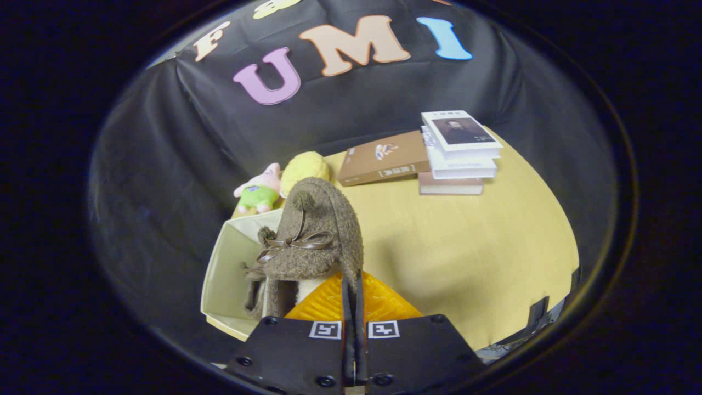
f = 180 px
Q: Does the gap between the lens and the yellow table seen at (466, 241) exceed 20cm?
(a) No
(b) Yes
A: (b)
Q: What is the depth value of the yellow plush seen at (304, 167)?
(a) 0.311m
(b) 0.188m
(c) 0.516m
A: (c)
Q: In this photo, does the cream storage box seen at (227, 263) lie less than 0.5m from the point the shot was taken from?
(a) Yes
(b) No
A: (a)
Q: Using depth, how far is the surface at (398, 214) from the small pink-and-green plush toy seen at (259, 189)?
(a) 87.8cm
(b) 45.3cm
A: (b)
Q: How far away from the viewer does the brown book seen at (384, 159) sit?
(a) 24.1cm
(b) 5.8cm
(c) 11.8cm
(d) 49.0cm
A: (d)
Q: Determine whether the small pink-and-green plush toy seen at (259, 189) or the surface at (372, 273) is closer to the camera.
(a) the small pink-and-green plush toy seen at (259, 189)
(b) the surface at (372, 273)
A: (b)
